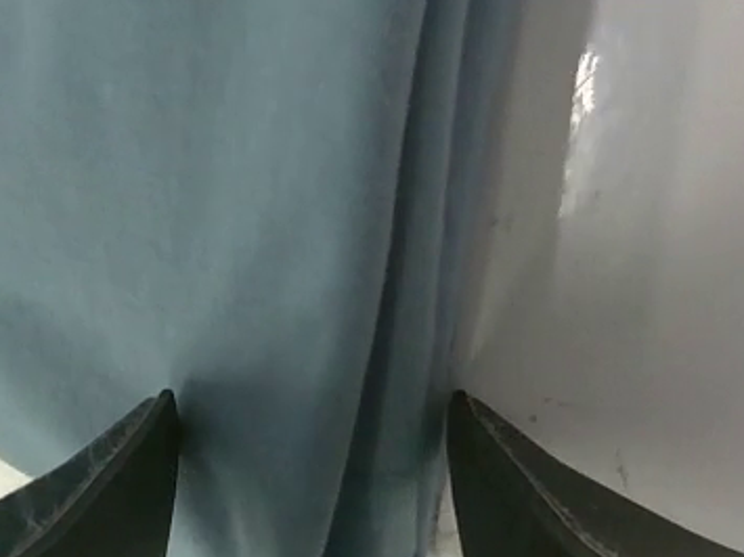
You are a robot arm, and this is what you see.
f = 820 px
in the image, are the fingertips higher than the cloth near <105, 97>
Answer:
no
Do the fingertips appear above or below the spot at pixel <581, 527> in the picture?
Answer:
above
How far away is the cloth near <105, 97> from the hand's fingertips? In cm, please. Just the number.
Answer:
7.9
